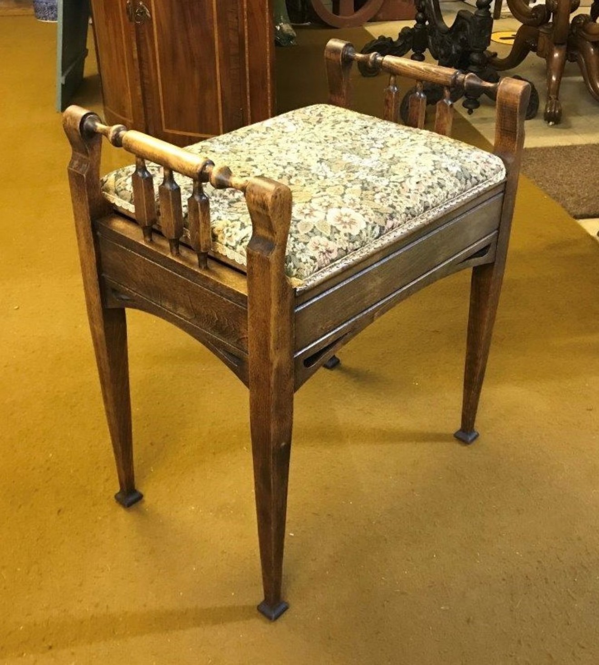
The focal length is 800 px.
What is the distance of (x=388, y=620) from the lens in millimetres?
1146

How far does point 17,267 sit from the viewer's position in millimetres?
2023

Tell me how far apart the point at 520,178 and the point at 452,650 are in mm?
1753

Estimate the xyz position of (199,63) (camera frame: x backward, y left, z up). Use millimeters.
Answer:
(-2445, 308, 827)

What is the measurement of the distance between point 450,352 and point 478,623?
69cm

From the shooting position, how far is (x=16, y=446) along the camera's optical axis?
1.45 m

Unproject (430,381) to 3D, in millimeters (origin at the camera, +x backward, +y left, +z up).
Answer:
(-1628, -268, -101)

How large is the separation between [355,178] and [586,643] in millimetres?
719

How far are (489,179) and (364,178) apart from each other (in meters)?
0.21

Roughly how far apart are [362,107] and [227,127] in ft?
2.65

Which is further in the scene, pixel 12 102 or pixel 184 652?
pixel 12 102

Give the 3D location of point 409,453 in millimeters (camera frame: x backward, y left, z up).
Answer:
(-1446, -199, -220)

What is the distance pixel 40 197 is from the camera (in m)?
2.39

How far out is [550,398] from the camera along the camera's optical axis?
5.19 feet

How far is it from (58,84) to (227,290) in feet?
7.89

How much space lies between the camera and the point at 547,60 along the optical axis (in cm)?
308

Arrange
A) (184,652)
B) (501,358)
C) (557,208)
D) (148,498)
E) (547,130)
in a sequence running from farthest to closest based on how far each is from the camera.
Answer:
(547,130) > (557,208) > (501,358) > (148,498) > (184,652)

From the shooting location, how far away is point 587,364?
1.68 m

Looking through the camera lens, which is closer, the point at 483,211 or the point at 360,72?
the point at 483,211

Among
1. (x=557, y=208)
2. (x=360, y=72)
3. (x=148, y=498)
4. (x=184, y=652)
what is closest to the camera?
(x=184, y=652)

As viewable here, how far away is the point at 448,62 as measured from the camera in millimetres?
3100

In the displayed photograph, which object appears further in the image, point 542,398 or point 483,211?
point 542,398

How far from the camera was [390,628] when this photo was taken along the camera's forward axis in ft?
3.72
